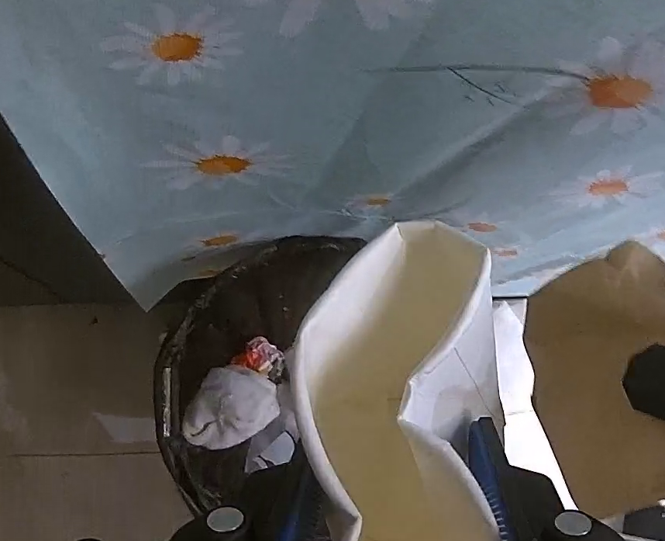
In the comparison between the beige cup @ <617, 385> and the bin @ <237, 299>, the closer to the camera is the beige cup.
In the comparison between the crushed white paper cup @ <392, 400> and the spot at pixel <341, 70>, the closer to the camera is the crushed white paper cup @ <392, 400>.
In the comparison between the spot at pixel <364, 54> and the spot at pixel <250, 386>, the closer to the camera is the spot at pixel <364, 54>.
